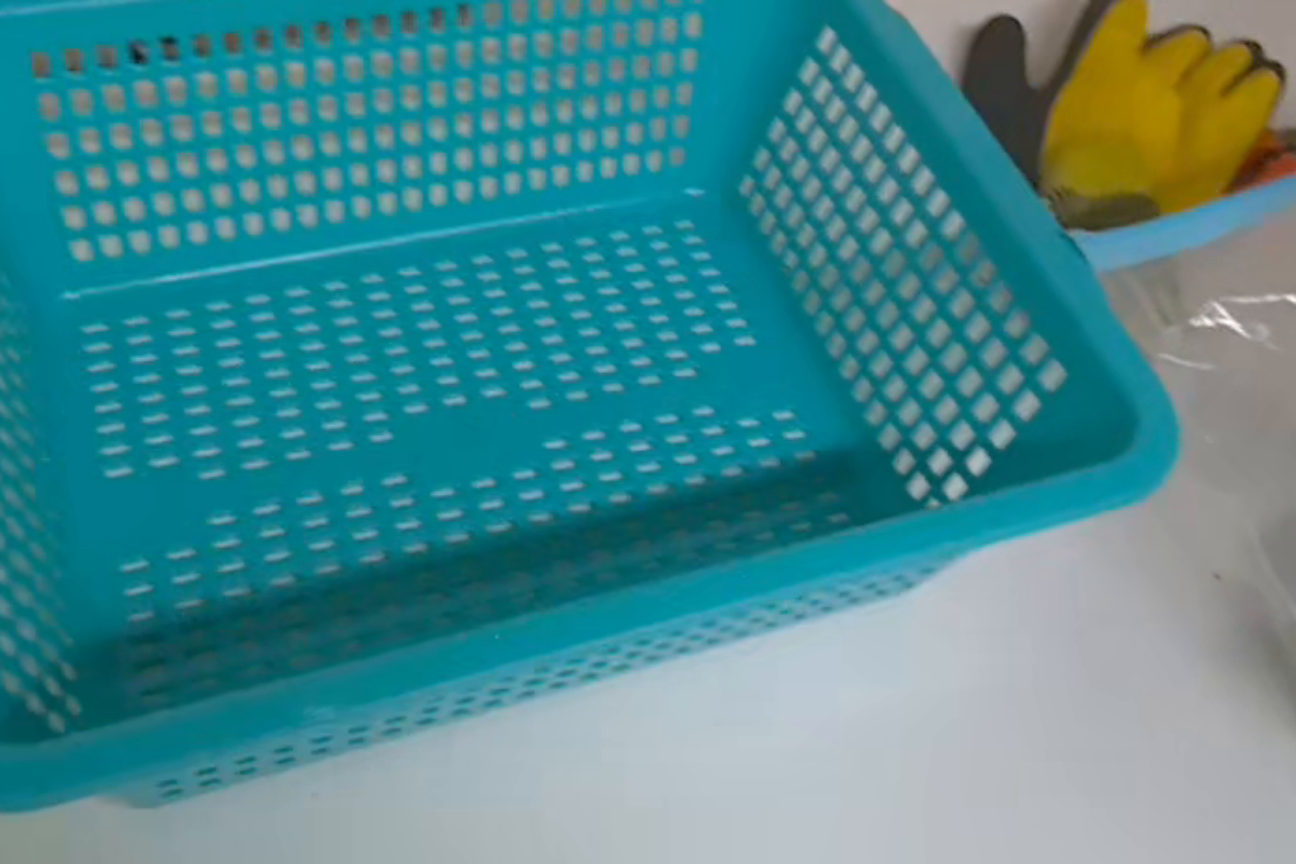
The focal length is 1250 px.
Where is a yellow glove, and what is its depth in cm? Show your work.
Pixel: (1168, 105)
Edge pixels: (1058, 89), (1239, 169)
Apparent size = sqrt((1239 - 1058)^2 + (169 - 89)^2) = 198 px
Real size ≈ 8.6 cm
Distance = focal length * real size / apparent size = 1250 * 8.6 / 198 = 54.3 cm
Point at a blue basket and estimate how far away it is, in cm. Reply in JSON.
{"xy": [498, 315], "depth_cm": 48.3}
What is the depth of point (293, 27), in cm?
42.2
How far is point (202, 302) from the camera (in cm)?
46.7
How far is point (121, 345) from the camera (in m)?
0.452
